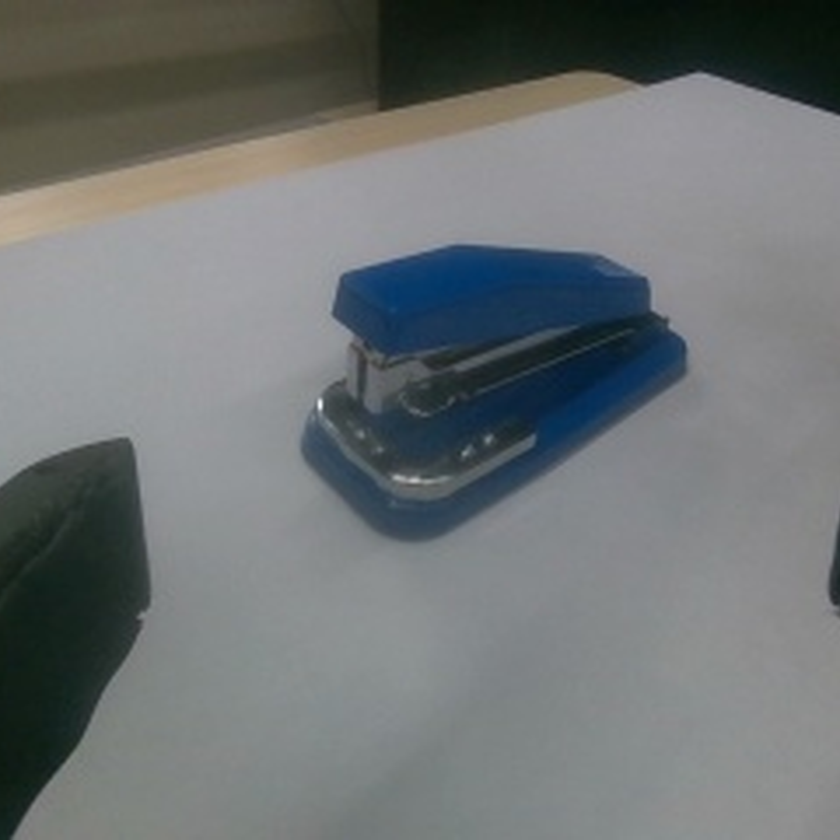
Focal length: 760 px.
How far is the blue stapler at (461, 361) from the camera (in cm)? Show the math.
Actual size: about 11.3 cm
Edges: (310, 457), (615, 264)
Size in the image = sqrt((615 - 310)^2 + (457 - 264)^2) = 361 px
Depth = focal length * actual size / size in the image = 760 * 11.3 / 361 = 23.8 cm
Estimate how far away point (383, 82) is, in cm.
146.3
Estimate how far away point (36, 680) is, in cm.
6.7
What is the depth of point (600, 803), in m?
0.15
